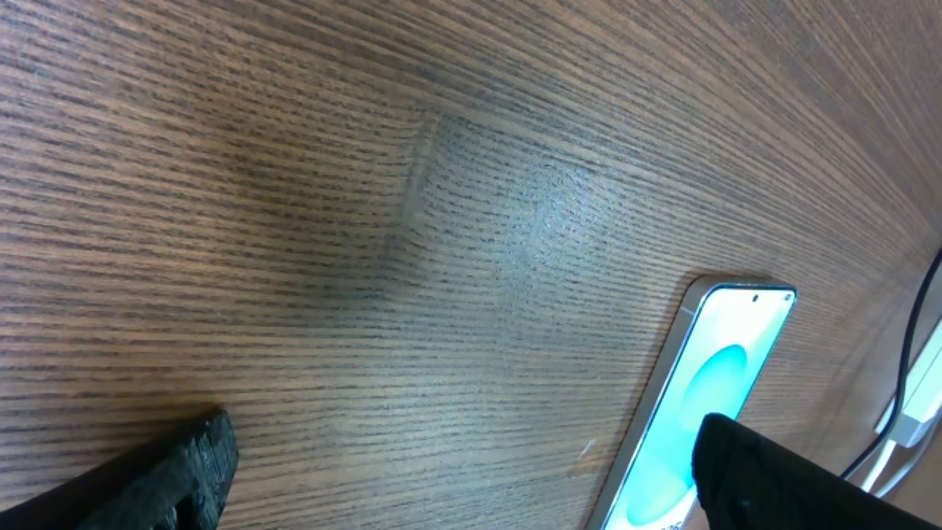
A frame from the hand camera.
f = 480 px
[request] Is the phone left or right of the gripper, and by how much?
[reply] About 9.9 centimetres right.
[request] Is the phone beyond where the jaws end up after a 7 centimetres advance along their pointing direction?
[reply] Yes
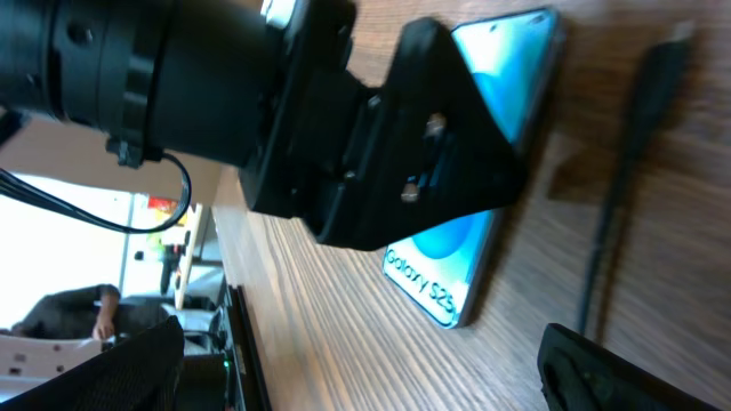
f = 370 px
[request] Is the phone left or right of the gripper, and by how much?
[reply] About 6.4 centimetres right.
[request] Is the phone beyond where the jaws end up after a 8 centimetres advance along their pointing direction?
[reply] Yes
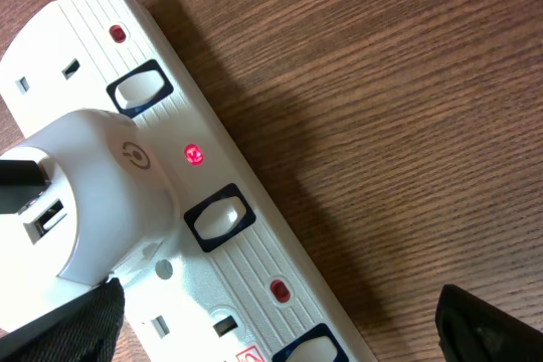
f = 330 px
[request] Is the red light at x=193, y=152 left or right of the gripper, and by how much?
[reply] About 2.9 centimetres left.
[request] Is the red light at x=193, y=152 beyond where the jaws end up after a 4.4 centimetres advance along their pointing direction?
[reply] No
